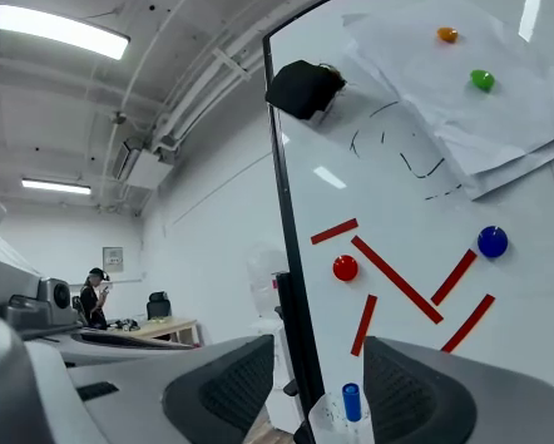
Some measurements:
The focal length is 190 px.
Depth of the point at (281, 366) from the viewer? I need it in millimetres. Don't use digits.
nine hundred seventy millimetres
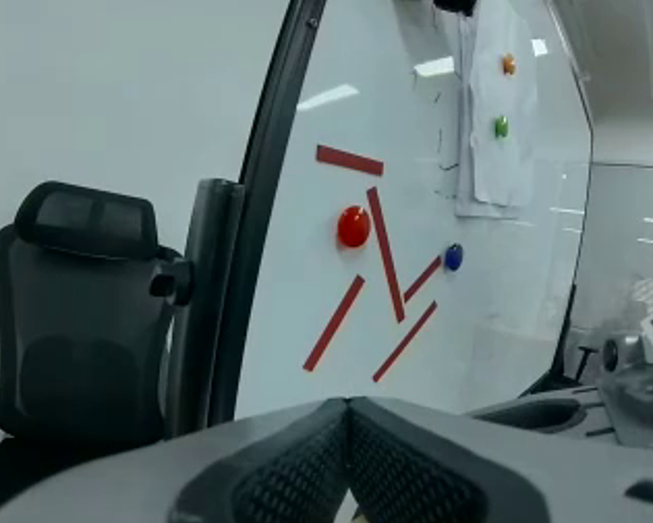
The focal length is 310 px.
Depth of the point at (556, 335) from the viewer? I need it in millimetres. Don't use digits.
eight hundred seventy-four millimetres
